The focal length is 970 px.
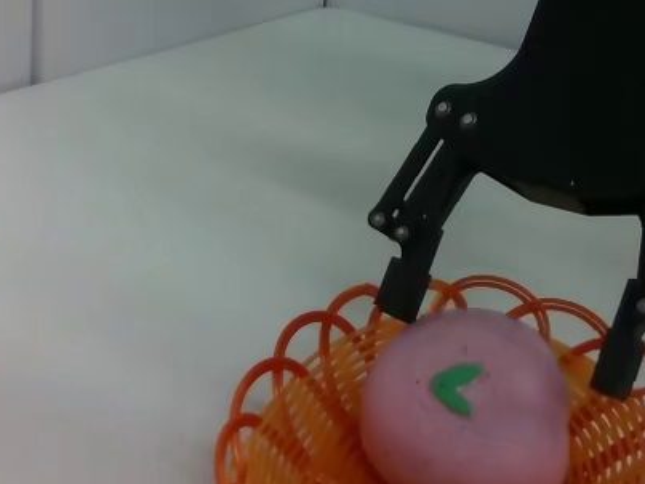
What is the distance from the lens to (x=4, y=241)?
16.59 inches

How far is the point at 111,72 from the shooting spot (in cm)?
64.5

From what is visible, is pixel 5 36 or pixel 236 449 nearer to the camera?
pixel 236 449

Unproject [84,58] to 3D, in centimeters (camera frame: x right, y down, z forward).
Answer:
(-15.6, -12.0, 63.2)

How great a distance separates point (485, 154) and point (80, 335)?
0.174m

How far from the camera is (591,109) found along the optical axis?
26.4cm

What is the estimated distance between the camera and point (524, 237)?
0.501m

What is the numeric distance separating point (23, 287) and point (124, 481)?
0.121 m

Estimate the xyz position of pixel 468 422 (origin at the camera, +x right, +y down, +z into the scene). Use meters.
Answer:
(0.041, 0.051, 0.280)

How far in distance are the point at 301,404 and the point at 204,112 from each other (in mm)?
337

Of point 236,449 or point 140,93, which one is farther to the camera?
point 140,93

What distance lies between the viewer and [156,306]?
1.285ft

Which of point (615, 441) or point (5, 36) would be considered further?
point (5, 36)

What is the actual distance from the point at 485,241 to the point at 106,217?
7.35 inches

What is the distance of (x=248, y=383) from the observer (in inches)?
11.09

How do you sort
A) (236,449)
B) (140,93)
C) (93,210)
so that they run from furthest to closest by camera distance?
1. (140,93)
2. (93,210)
3. (236,449)

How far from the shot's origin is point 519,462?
276 millimetres

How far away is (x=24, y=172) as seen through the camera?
487 mm

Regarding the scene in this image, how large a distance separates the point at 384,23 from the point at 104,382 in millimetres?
600

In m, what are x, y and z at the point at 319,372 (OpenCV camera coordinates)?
(-0.001, 0.042, 0.312)

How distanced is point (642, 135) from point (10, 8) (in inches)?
16.39

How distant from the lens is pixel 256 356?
0.371 metres

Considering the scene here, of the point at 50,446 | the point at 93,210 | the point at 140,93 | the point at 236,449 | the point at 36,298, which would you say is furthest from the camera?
the point at 140,93
